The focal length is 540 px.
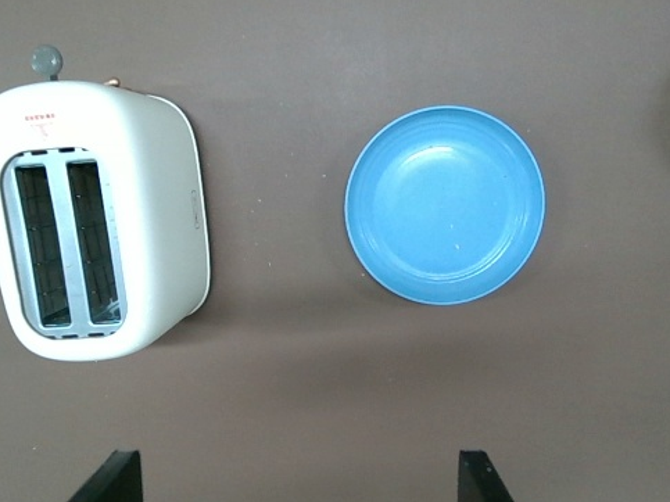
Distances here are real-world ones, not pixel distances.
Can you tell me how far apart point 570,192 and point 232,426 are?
0.448 m

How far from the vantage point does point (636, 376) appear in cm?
57.7

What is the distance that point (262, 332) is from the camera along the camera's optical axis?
58.9cm

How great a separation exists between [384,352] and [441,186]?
0.189 m

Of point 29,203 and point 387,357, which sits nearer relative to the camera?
point 29,203

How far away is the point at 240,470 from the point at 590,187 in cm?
49.5

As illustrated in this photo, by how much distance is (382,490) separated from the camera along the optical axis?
614mm

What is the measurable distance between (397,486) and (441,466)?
0.184 ft

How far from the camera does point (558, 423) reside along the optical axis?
0.590 metres

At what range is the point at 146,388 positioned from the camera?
60.8cm

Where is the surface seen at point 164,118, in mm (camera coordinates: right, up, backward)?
(-154, 120, -486)

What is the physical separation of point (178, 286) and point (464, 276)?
0.285 m

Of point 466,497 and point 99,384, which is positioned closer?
point 466,497

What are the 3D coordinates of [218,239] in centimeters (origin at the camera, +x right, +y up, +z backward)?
(-12.4, 1.2, -57.5)

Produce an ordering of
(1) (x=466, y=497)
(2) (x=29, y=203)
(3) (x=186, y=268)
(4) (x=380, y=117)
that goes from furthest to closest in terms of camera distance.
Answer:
(4) (x=380, y=117)
(3) (x=186, y=268)
(2) (x=29, y=203)
(1) (x=466, y=497)

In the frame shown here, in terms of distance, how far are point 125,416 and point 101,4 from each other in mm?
446

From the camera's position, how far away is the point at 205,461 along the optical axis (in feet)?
2.031

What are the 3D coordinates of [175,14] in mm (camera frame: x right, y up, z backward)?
(-160, 237, -539)

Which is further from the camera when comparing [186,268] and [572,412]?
[572,412]

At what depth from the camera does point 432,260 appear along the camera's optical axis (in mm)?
559

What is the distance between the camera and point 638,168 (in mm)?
541

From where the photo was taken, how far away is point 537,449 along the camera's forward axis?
59.6 centimetres

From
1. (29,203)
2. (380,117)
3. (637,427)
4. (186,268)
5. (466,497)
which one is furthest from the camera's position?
(637,427)
